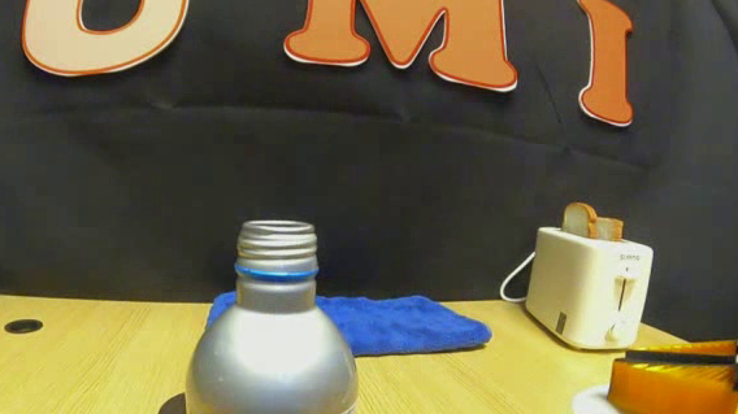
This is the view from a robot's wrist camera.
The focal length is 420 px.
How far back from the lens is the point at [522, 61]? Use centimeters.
65.5
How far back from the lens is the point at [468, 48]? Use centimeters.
59.3
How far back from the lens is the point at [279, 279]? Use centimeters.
11.5
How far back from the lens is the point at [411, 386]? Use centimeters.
34.3
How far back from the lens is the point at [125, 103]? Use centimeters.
44.6
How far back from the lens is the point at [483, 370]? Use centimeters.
39.1
